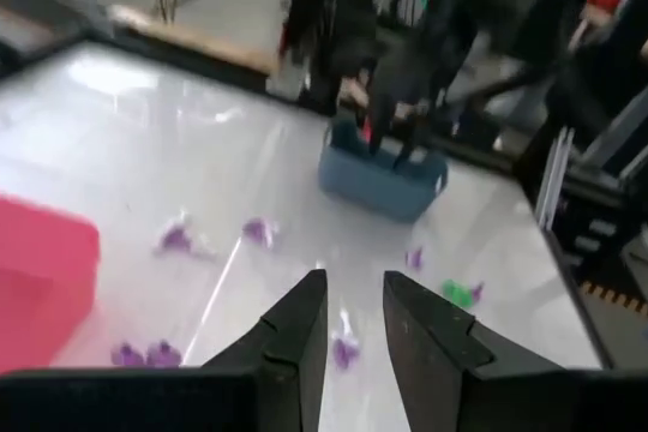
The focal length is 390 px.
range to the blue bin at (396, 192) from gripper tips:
34.4 cm.
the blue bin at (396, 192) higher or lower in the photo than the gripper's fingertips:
Higher.
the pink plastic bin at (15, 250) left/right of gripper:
Left.
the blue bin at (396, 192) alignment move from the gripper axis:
Right 7.4 cm and down 6.7 cm.
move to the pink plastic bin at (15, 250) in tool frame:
Left 23.6 cm, down 6.2 cm and forward 16.1 cm.
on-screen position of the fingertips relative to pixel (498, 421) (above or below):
Above.
